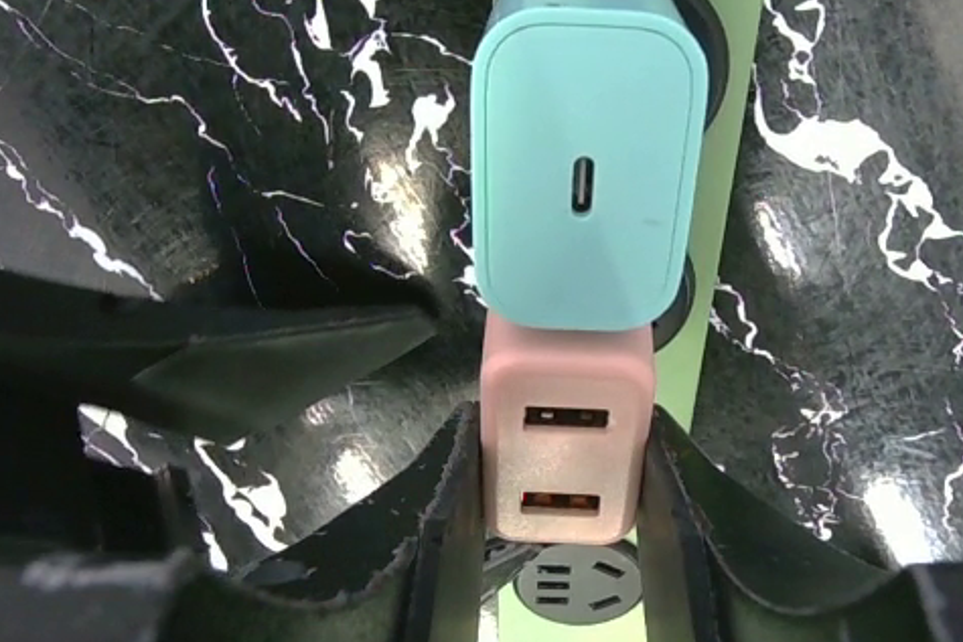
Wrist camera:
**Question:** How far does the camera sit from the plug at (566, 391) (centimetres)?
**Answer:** 11.6

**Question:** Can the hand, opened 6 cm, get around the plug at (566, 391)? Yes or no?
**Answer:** Yes.

